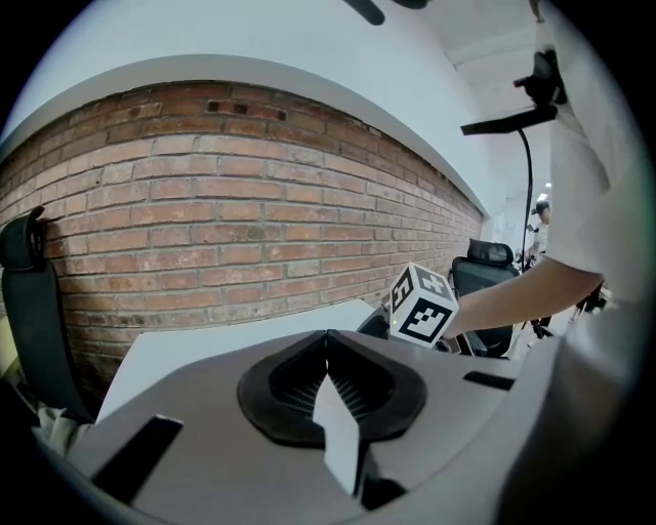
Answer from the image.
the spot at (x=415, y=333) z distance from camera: 16.3 cm
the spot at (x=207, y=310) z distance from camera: 37.7 cm
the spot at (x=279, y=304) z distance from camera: 48.7 cm
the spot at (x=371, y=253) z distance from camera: 63.8 cm
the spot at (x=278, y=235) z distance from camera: 43.5 cm
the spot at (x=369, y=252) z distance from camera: 63.2 cm
